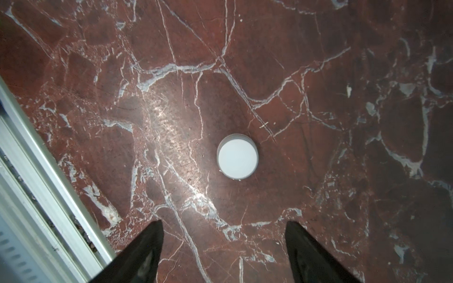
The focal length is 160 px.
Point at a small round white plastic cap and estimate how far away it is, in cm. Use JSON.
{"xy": [238, 157], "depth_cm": 15.0}
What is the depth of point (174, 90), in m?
0.151
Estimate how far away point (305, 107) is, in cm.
14.8
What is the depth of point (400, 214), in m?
0.165
